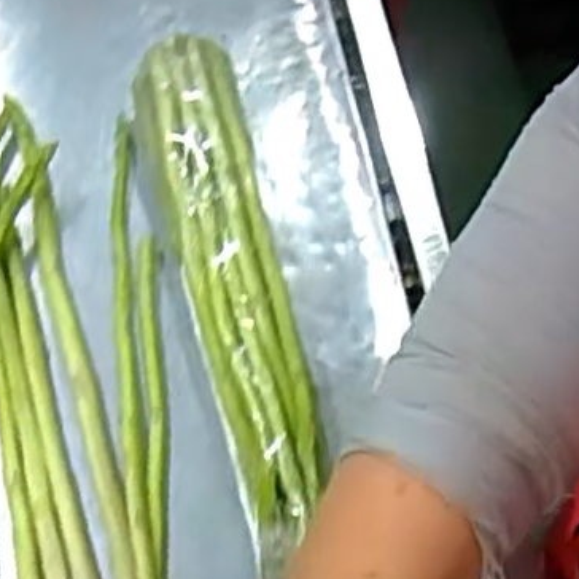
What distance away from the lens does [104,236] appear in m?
0.649

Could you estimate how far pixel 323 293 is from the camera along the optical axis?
0.601 metres

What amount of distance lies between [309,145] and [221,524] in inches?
9.29

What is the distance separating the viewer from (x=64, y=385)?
0.581 m

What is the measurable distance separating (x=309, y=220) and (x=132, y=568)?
0.221 m

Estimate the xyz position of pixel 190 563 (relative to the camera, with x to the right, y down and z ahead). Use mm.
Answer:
(-49, 135, 537)

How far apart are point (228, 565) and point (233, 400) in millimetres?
81

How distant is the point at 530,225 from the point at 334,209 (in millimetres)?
270

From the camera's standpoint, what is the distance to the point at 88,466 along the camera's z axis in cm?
56.0

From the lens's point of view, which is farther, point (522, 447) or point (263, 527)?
point (263, 527)

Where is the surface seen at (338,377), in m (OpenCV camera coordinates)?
(0.026, 0.047, 0.580)

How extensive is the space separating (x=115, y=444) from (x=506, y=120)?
4.095ft

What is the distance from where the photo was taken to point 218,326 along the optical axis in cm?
55.7

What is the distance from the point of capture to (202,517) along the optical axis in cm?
54.7

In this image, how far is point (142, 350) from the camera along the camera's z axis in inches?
23.42

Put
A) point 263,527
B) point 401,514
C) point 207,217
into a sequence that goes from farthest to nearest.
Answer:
point 207,217, point 263,527, point 401,514

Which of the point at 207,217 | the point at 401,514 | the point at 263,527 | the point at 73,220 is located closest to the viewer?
the point at 401,514

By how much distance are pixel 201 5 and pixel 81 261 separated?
19.2 cm

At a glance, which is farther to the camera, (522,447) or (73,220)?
(73,220)

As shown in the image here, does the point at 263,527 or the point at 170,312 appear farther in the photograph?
the point at 170,312

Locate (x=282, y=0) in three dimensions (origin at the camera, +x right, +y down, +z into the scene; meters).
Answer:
(-0.005, -0.186, 0.701)

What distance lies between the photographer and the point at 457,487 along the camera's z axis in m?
0.349

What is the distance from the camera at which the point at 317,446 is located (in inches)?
20.77
